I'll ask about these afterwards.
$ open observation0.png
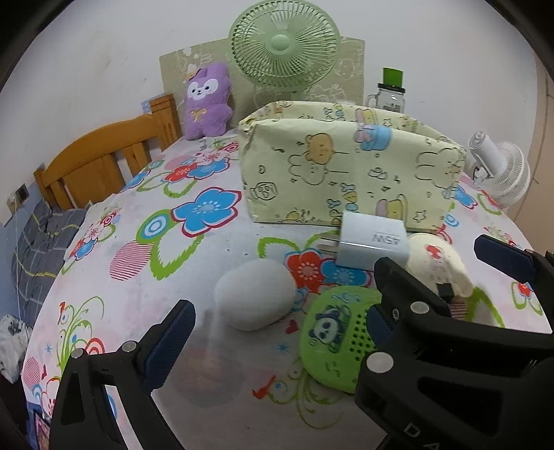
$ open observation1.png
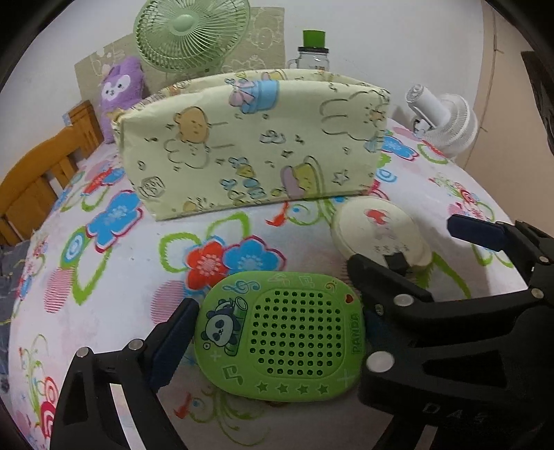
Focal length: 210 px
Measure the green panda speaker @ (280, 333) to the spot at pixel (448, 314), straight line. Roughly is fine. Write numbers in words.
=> seventy-seven millimetres
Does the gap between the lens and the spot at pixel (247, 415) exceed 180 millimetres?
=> no
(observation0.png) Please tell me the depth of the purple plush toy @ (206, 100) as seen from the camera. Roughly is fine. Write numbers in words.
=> four hundred seventeen millimetres
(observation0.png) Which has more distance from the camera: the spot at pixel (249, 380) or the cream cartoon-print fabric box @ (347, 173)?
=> the cream cartoon-print fabric box @ (347, 173)
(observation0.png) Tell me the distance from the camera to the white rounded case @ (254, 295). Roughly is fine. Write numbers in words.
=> one hundred thirty-one millimetres
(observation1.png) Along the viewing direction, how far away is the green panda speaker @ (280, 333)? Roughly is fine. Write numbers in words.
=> one hundred millimetres
